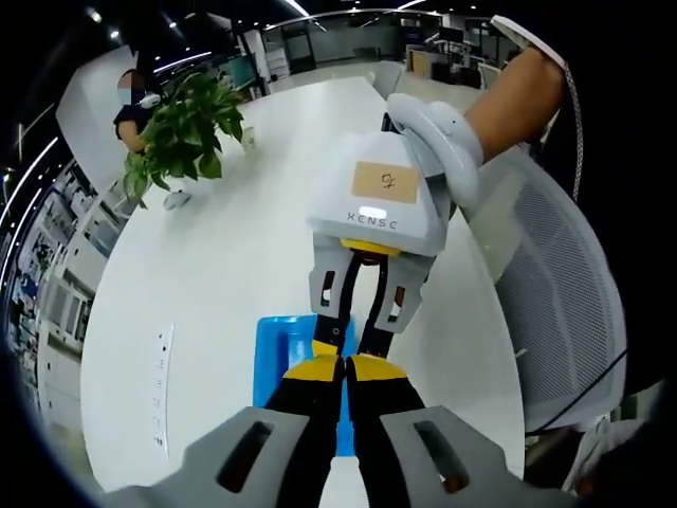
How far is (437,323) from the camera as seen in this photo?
0.906 feet

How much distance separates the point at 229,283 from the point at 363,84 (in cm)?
131.1

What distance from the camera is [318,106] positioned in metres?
0.85

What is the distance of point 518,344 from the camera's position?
0.28 m

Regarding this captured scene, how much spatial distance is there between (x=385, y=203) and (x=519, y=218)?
346mm

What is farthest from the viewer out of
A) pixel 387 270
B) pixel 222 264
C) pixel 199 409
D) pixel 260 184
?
pixel 260 184

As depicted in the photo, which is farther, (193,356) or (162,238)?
(162,238)

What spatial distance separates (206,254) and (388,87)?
101.3cm

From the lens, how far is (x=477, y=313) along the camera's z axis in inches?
10.64

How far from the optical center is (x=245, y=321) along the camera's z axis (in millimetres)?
318

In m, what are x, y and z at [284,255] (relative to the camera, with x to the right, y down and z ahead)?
(-0.103, 0.000, 0.380)

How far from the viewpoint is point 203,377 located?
0.27 metres

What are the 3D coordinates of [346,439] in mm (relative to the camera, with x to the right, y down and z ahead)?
(3, 214, 195)

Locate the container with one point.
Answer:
(276, 349)

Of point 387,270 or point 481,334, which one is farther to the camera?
point 481,334

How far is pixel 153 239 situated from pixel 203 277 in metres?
0.33

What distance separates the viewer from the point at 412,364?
0.25m

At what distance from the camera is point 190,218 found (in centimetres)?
50.6
